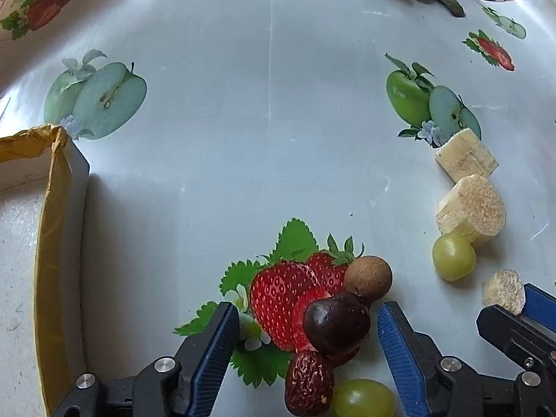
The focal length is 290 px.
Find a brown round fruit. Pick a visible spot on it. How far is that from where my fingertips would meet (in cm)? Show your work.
Where the fingertips would meet: pixel (307, 308), depth ≈ 13.1 cm
Brown round fruit: pixel (368, 279), depth ≈ 12.4 cm
Forward = object depth - fingertip depth = 12.4 - 13.1 = -0.7 cm
Right of the fingertips ≈ 2.6 cm
Down from the fingertips ≈ -1.4 cm
Straight-line distance = √(forward² + right² + down²) = √((-0.7)² + 2.6² + (-1.4)²) = 3.0 cm
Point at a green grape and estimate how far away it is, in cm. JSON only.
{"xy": [363, 402], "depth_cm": 10.3}
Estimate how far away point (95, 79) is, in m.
0.141
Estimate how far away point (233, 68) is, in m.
0.161
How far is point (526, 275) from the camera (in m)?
0.161
